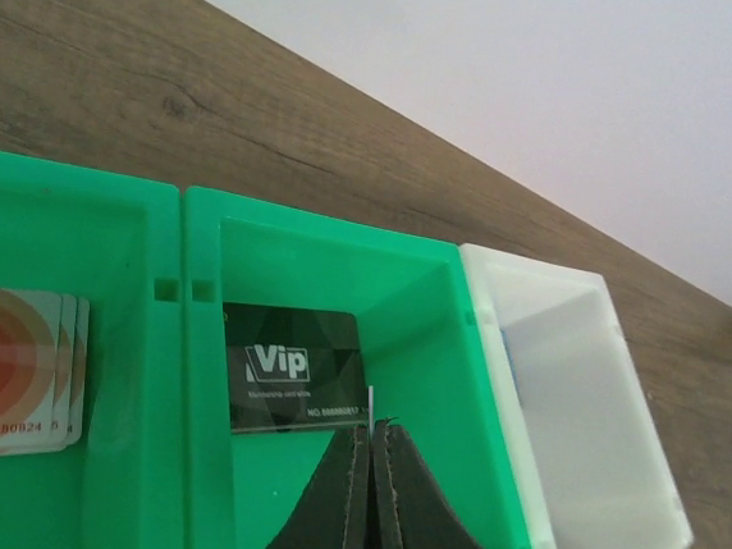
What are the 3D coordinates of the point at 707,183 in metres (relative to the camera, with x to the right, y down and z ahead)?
(0.309, -0.082, 0.448)

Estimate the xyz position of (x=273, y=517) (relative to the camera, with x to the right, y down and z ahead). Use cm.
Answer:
(-3.8, 9.9, 20.4)

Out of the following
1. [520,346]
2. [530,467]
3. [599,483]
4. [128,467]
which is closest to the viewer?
[128,467]

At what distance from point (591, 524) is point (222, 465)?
0.234 meters

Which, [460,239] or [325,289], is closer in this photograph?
[325,289]

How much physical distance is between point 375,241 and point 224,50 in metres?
0.182

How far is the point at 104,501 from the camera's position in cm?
14.4

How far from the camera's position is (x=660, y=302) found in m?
0.526

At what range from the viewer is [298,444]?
0.731ft

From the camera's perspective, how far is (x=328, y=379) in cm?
23.4

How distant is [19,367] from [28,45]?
0.504ft

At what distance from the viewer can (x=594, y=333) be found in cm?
28.7

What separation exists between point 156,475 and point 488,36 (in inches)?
12.73

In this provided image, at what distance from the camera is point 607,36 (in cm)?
32.7

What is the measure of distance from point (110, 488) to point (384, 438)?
0.098m

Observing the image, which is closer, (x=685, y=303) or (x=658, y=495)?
(x=658, y=495)

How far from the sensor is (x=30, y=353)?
170mm

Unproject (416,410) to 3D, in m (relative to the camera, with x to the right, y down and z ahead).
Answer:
(0.022, 0.060, 0.220)

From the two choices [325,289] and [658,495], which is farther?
[658,495]

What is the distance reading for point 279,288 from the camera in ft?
0.702

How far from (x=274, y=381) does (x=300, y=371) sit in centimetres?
1.4

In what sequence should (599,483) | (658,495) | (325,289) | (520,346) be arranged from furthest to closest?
(520,346)
(599,483)
(658,495)
(325,289)

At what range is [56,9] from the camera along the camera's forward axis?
24.3 centimetres
